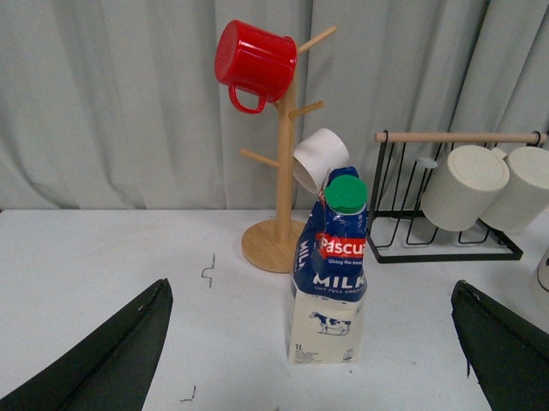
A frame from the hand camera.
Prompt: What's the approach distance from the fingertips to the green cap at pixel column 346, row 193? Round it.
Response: Roughly 0.16 m.

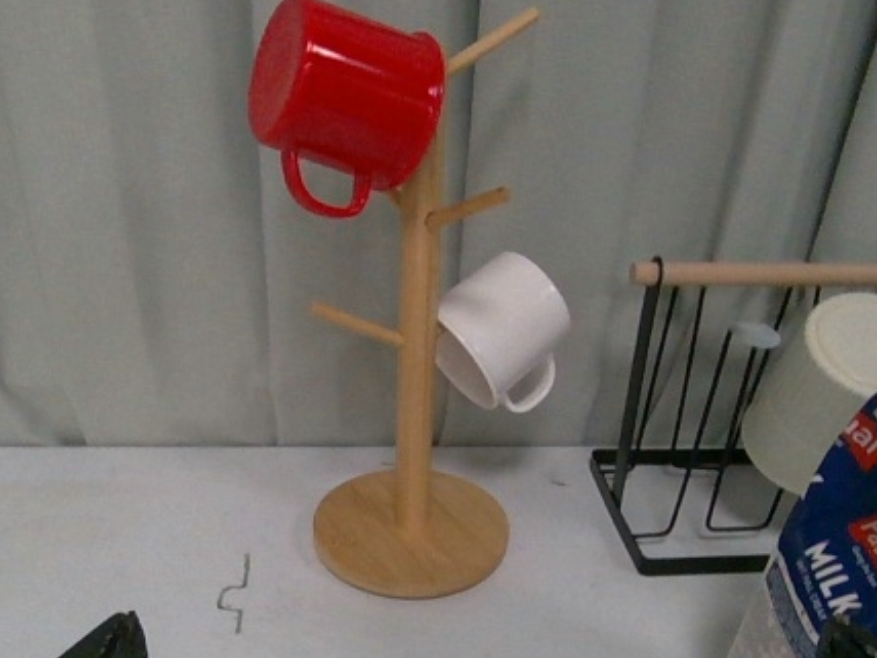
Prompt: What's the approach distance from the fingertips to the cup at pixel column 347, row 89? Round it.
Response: Roughly 0.30 m.

